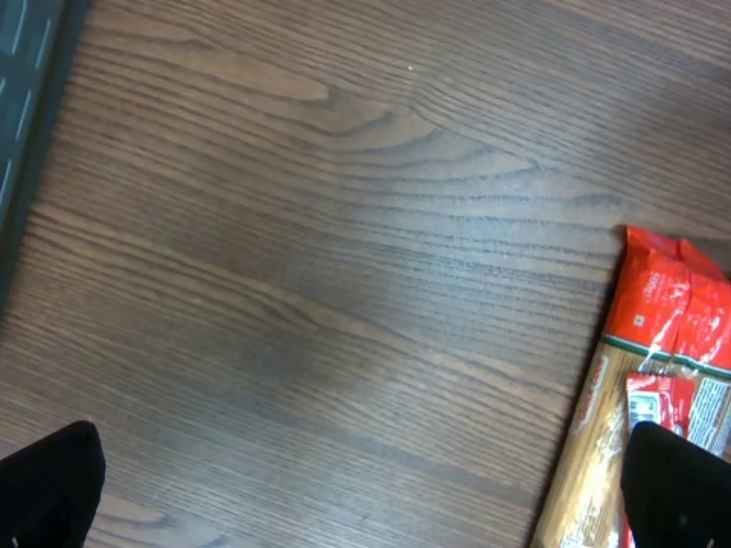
How far must the fingertips go to be at the barcode at pixel 643,401 (centimetres)? 23.8 cm
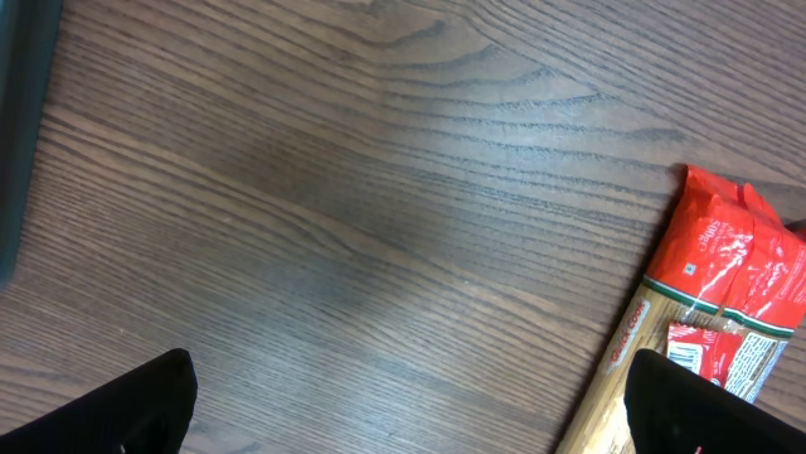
How far must the fingertips go to be at the barcode at pixel 689,353 (centimetres)? 19.5 cm
